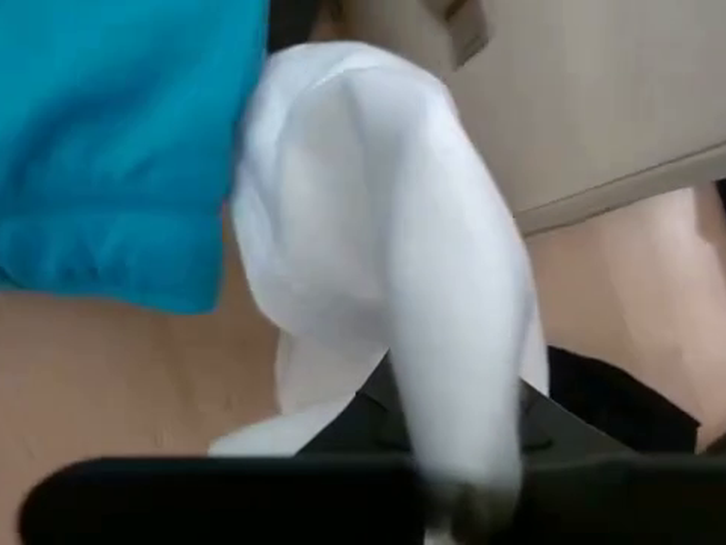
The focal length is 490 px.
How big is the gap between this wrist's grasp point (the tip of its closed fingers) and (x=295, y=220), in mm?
46

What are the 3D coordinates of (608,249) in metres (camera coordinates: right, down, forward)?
(0.179, -0.017, 0.349)

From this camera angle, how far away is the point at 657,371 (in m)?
0.353

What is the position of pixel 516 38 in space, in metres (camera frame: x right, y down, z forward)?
(0.055, -0.083, 0.172)

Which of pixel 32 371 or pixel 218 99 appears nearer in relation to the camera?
pixel 218 99

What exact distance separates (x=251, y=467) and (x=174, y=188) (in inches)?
4.76

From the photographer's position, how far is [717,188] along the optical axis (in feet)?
1.309

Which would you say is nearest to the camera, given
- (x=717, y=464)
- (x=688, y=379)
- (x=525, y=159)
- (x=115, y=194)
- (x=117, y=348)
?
(x=717, y=464)

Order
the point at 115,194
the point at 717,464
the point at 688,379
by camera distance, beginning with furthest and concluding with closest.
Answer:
1. the point at 688,379
2. the point at 115,194
3. the point at 717,464

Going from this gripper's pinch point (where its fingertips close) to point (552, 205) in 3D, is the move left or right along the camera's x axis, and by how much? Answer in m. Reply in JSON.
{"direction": "right", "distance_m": 0.056}

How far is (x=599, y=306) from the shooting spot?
341 mm

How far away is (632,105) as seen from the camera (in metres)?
0.142

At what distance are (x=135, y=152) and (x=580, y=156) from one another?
0.139 m

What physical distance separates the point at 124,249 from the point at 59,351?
0.123 m

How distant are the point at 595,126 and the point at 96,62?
14.8 cm

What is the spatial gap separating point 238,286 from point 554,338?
0.206 meters

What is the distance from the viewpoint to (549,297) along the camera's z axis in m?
0.326

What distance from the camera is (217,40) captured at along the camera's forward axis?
5.62 inches

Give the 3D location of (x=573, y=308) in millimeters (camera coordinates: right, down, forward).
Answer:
(146, 25, 332)

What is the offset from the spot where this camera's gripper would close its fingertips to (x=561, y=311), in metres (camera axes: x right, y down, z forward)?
(0.118, 0.007, 0.220)

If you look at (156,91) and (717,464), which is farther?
(156,91)

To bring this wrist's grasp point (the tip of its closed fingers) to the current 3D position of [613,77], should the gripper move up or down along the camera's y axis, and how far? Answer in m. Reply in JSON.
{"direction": "up", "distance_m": 0.077}

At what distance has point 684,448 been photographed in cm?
29.1

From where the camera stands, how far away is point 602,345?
33.8cm

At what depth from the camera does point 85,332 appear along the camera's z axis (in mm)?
237

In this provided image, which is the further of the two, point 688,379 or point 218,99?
point 688,379
